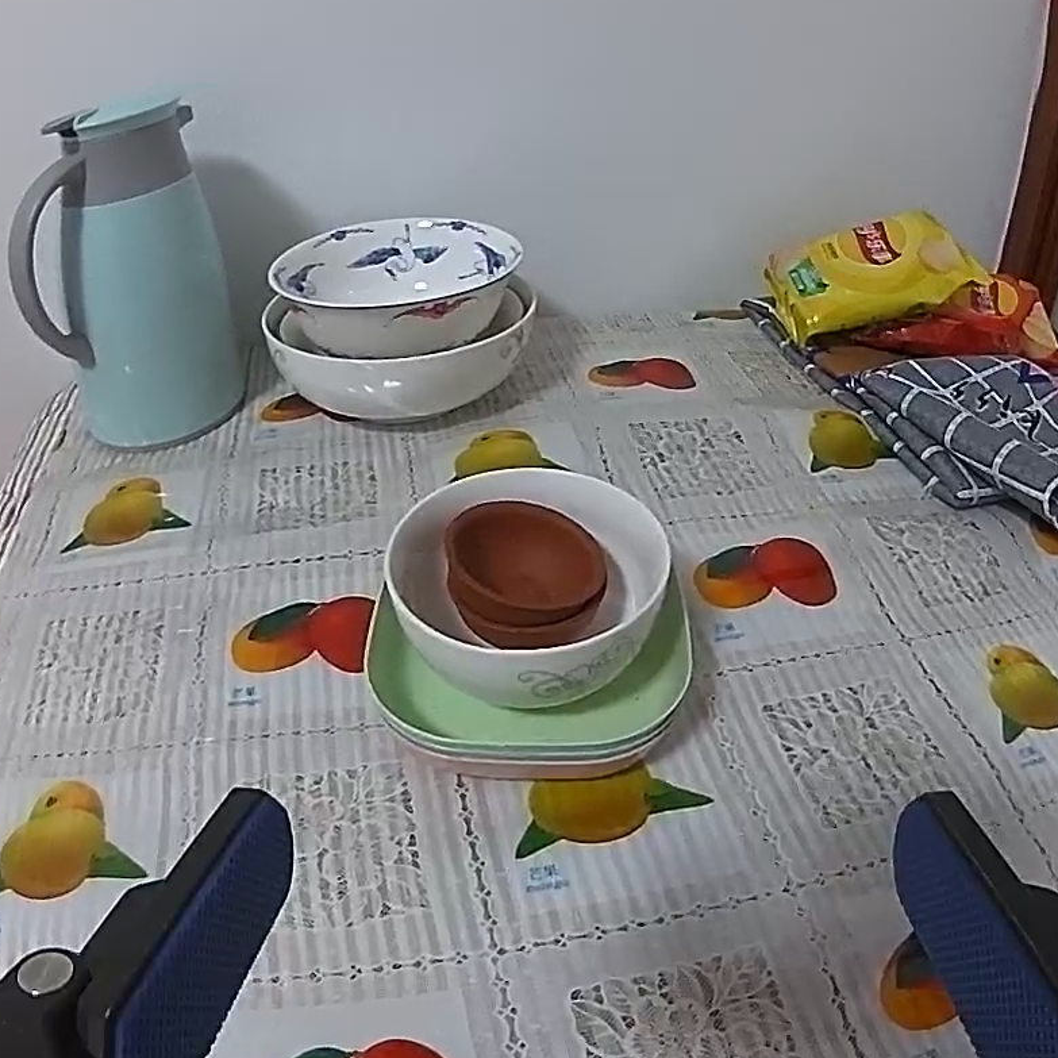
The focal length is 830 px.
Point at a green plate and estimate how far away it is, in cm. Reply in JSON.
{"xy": [422, 706], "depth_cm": 34.9}
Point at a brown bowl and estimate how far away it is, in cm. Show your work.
Position in the image: (527, 565)
Endpoints: (447, 564), (606, 564)
Size in the image = 606 - 447 = 159 px
Real size ~ 7.0 cm
Depth = focal length * real size / size in the image = 830 * 7.0 / 159 = 36.5 cm
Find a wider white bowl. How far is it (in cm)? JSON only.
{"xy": [400, 388], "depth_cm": 50.4}
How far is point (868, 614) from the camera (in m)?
0.445
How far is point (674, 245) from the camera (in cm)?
70.7
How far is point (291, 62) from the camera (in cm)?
51.0
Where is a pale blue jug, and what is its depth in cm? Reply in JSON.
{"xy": [152, 339], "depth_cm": 48.2}
